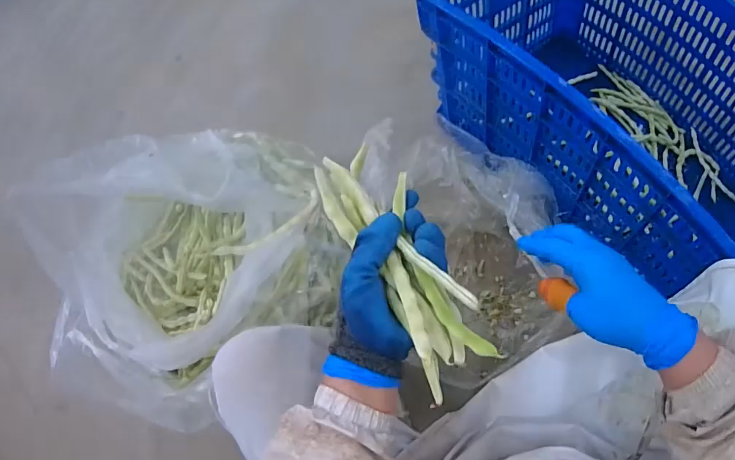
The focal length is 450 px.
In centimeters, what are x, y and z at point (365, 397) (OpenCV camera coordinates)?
(-0.3, 13.5, 35.0)

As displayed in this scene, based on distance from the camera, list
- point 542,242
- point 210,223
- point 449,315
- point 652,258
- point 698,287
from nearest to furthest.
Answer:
1. point 449,315
2. point 542,242
3. point 698,287
4. point 652,258
5. point 210,223

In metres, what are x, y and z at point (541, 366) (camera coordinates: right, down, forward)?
(0.248, 0.191, 0.588)

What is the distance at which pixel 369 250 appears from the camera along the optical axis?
0.38 meters

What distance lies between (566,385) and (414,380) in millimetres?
354

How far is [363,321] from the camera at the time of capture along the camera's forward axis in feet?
1.20

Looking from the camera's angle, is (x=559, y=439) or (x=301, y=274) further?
(x=301, y=274)

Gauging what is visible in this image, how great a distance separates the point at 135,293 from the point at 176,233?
138 millimetres

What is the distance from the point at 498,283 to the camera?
0.87 meters

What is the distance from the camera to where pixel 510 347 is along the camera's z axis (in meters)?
0.76

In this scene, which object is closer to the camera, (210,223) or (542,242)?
(542,242)

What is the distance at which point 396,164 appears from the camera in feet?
2.63

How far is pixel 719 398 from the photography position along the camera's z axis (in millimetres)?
227

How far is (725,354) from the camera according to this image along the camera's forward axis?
0.832 feet

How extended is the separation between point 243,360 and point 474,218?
0.52 metres

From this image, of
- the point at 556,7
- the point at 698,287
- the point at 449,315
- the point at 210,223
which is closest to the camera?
the point at 449,315

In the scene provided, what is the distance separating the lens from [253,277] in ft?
1.96

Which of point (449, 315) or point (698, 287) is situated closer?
point (449, 315)

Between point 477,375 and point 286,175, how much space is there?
1.600ft

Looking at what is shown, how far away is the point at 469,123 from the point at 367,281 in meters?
0.64

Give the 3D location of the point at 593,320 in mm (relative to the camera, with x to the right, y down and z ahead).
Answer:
(172, 65, 309)

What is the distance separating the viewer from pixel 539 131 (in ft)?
2.26

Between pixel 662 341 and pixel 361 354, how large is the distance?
0.24 metres
